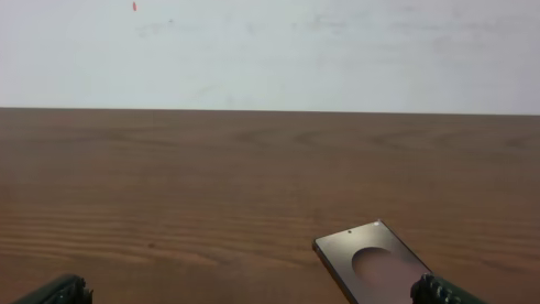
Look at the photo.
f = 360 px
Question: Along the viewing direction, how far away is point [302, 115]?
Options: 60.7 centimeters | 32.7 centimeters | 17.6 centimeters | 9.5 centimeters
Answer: 60.7 centimeters

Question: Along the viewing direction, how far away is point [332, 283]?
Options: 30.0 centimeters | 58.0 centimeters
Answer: 30.0 centimeters

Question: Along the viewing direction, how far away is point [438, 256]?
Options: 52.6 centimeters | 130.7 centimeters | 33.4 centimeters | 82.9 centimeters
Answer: 33.4 centimeters

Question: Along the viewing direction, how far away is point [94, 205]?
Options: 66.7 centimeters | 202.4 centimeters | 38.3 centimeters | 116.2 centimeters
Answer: 38.3 centimeters

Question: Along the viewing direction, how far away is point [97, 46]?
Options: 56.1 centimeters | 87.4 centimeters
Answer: 56.1 centimeters

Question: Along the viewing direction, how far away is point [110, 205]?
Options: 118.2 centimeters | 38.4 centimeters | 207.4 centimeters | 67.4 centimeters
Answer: 38.4 centimeters

